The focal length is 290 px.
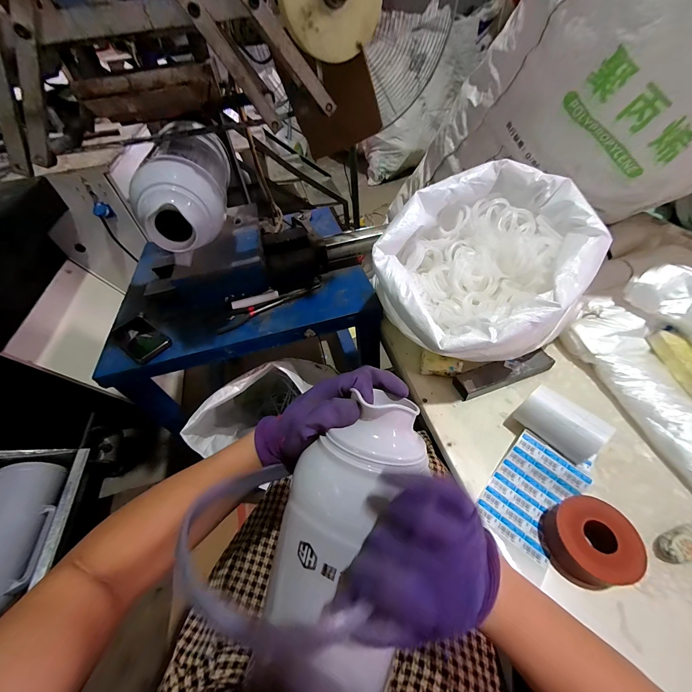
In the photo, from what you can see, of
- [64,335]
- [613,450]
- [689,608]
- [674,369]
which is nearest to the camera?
[689,608]

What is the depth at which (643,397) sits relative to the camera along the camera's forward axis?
0.503 meters

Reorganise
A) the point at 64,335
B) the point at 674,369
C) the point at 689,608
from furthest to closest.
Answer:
the point at 64,335, the point at 674,369, the point at 689,608

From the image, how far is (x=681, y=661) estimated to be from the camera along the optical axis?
1.108 ft

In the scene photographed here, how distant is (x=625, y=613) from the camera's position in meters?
0.366

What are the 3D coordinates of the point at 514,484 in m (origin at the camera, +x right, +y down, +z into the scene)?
(0.270, 0.222, 0.468)

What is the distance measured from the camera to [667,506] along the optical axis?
0.428m

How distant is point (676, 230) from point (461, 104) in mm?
748

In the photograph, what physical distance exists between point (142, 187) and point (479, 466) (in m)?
0.704

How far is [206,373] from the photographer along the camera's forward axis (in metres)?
1.237

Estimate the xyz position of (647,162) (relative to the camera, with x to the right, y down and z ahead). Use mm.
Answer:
(552, -336, 534)

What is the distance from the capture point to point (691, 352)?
535 millimetres

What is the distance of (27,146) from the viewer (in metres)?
0.390

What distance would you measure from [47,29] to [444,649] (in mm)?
874

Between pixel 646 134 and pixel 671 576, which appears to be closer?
pixel 671 576

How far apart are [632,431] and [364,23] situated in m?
0.780

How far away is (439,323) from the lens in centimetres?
52.2

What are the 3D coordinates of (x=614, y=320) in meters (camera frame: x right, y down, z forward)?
(0.554, -0.053, 0.601)

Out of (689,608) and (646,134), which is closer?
(689,608)

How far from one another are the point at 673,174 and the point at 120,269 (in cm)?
182.9

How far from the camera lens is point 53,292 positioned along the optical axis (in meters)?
1.056

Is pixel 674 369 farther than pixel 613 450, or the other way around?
pixel 674 369

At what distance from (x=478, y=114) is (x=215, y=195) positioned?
66.6 cm
